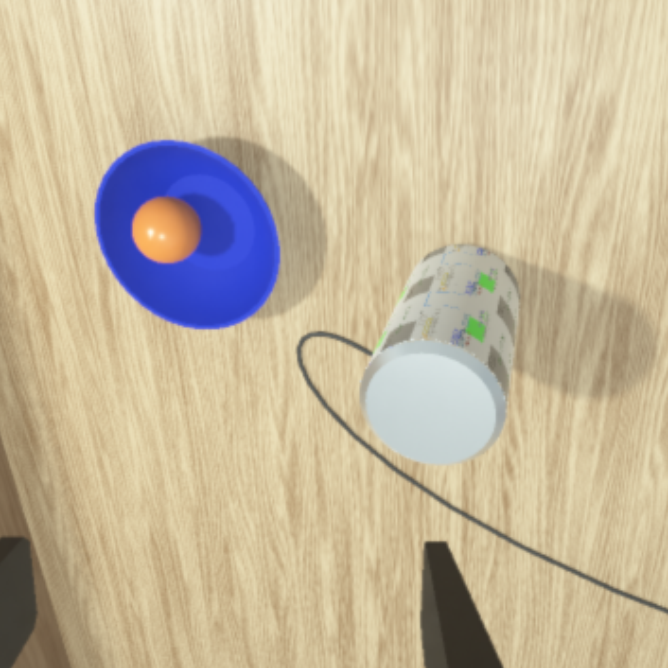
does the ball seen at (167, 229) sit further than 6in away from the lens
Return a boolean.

true

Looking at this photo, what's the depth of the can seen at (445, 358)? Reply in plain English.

The can seen at (445, 358) is at a depth of 11.4in.

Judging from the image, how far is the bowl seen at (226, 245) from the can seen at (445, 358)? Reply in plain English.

The Euclidean distance from the bowl seen at (226, 245) to the can seen at (445, 358) measures 7.7in.

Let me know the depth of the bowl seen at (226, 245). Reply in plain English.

The camera is separated from the bowl seen at (226, 245) by 17.1in.

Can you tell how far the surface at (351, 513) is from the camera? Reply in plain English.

In this image, the depth of the surface at (351, 513) is roughly 20.4in.

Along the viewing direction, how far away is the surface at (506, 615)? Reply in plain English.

The surface at (506, 615) appears at a camera distance of 20.5in.

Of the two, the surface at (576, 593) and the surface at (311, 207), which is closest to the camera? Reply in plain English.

Of the surface at (576, 593) and the surface at (311, 207), the one in front from the camera's view is the surface at (311, 207).

